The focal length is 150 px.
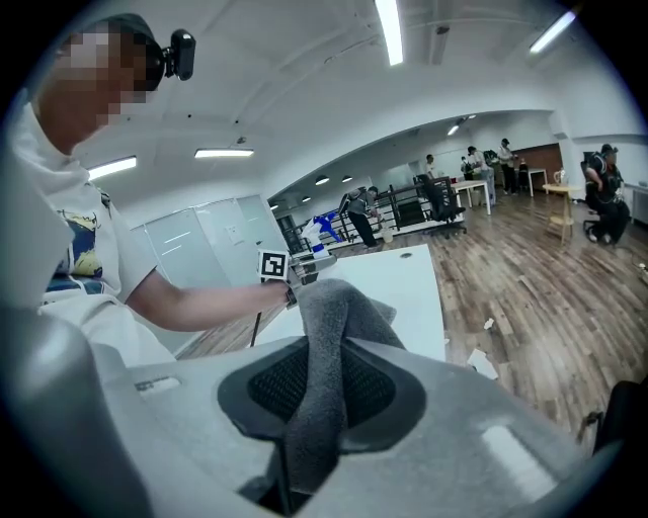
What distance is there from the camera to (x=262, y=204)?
13.454 ft

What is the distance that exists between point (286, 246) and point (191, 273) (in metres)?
2.727

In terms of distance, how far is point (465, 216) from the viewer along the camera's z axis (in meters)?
2.643

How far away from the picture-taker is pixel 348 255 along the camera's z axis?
10.652 ft

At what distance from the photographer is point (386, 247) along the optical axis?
112.37 inches

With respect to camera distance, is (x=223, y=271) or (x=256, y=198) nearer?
(x=223, y=271)

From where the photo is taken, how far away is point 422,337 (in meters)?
0.309

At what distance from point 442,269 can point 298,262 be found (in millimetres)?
1870

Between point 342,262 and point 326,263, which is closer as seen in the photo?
point 326,263

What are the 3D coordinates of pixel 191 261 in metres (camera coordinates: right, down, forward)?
(-2.563, 0.018, 2.370)

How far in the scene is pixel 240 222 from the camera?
3.424m

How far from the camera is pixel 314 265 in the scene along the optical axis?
0.368 m

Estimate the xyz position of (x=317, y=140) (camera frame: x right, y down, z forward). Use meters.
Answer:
(-0.206, -2.697, 2.910)

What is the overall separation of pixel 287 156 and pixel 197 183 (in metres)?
2.179

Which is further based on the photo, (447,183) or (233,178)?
(233,178)

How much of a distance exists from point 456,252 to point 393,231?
168.7 centimetres

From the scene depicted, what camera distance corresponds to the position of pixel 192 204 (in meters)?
2.474
